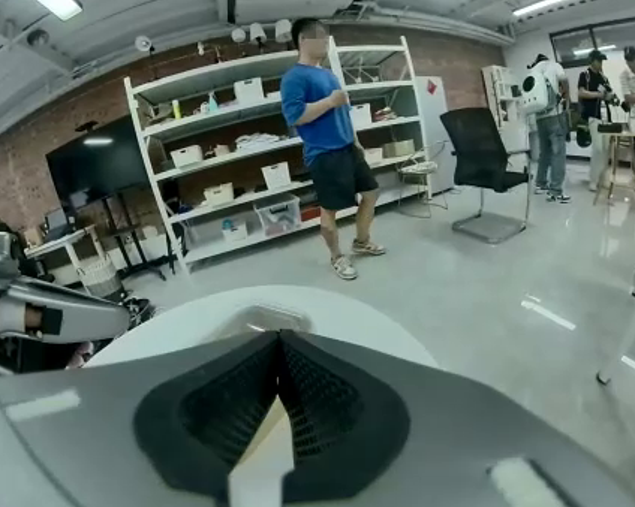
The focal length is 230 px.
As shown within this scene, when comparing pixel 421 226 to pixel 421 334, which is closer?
pixel 421 334

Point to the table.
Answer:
[363,329]

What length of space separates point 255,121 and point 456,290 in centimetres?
234.2

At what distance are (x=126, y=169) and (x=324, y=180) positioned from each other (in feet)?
6.088

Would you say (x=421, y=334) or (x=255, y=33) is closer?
(x=421, y=334)

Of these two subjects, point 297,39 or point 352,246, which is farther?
point 352,246

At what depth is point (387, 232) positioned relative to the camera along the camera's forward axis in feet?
6.626

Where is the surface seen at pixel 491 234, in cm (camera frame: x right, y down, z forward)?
(133.9, -10.9, 155.9)

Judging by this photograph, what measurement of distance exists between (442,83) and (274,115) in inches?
104.05

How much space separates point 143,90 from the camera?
1224mm

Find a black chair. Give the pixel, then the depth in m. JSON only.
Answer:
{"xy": [484, 168], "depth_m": 1.417}

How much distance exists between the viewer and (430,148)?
7.658ft

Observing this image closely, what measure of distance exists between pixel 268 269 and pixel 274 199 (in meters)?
0.704

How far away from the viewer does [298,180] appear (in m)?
2.035

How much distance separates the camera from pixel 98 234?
74.93 inches

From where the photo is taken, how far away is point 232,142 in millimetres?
2117

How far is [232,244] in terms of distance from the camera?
6.563 ft

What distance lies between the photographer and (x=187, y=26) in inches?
59.41

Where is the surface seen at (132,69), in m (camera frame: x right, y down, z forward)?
(-1.959, -1.961, 1.459)
